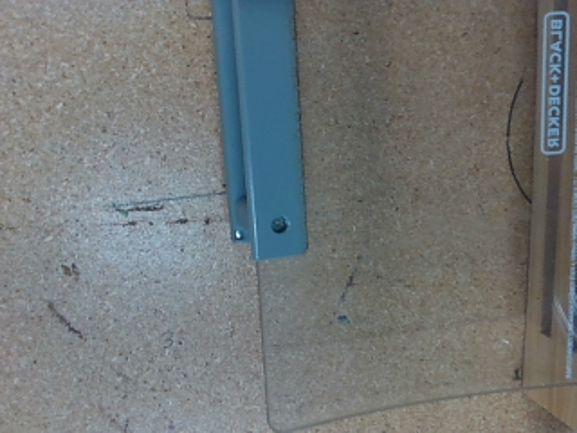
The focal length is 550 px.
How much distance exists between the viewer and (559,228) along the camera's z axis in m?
0.30

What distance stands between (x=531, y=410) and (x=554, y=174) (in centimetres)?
15.1

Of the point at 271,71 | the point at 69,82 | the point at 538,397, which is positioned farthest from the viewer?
the point at 538,397

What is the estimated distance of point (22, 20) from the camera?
0.25 m

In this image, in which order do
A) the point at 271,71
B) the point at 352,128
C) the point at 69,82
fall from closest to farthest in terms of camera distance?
1. the point at 271,71
2. the point at 69,82
3. the point at 352,128

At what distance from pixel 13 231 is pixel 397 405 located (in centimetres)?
22.8

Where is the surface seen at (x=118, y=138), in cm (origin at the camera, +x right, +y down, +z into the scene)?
(-8.6, -3.6, 26.6)

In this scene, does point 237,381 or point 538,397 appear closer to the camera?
point 237,381

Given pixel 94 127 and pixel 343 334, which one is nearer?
pixel 94 127

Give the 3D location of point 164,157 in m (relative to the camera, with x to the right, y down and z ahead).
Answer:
(-0.065, -0.028, 0.272)

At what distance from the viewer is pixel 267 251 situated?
22.3cm

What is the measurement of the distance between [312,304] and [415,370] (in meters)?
0.08

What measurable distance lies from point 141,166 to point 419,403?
0.21 m

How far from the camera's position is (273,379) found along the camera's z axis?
0.30 meters

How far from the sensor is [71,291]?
27.4cm

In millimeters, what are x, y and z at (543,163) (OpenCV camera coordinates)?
(137, -28, 309)

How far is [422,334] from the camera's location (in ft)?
1.05

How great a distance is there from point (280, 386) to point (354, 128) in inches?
5.78

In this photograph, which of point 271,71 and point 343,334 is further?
point 343,334

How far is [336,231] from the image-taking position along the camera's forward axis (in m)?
0.30

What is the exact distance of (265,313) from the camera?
0.30m

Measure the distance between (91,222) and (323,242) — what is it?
0.12 metres

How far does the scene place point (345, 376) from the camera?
0.31m
